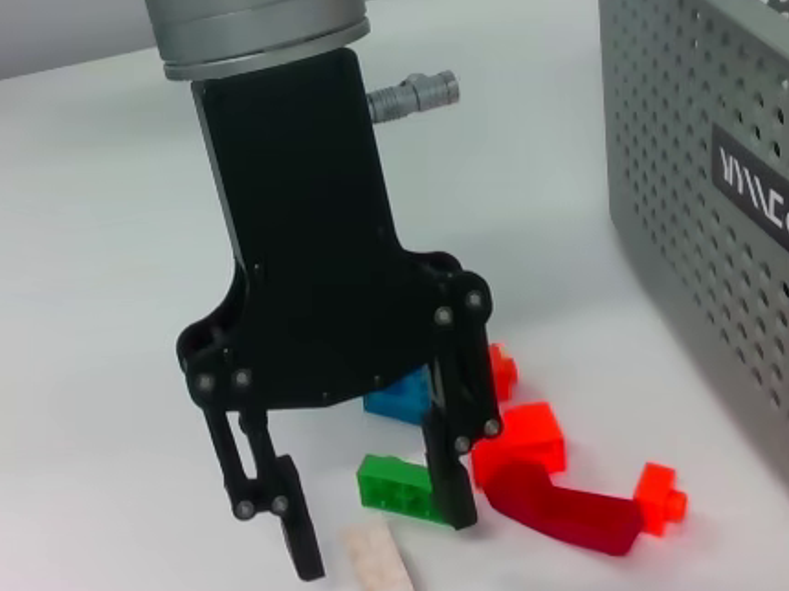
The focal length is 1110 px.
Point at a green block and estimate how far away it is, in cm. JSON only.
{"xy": [402, 483], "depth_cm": 36.5}
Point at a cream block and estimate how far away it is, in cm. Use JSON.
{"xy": [378, 573], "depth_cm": 35.5}
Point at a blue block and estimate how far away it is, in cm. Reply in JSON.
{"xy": [408, 401], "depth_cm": 40.8}
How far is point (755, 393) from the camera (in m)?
0.36
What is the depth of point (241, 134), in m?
0.28
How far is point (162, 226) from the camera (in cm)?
55.3
